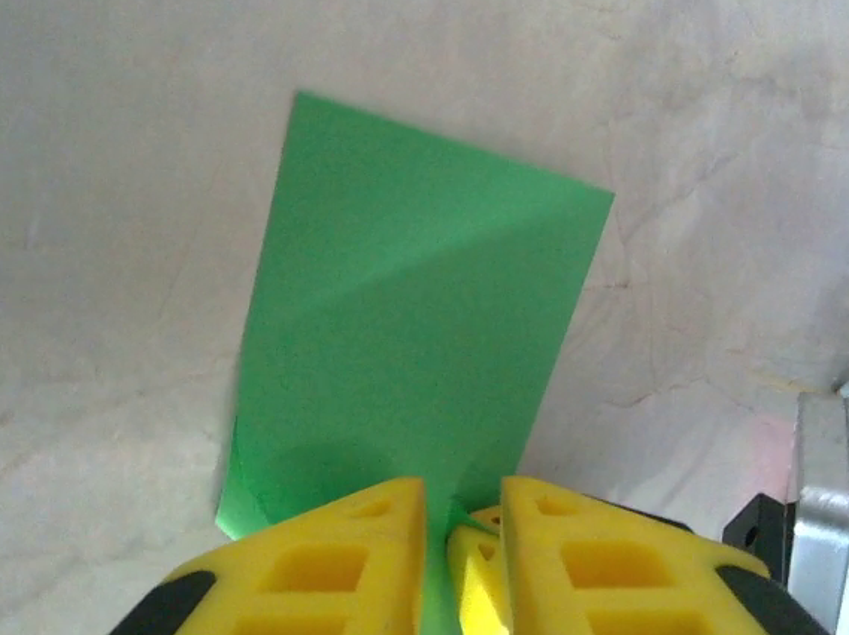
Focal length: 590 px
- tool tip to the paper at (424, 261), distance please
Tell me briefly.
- It's 0.072 metres.
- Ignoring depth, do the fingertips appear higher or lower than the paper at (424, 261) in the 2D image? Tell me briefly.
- The fingertips are lower in the 2D image.
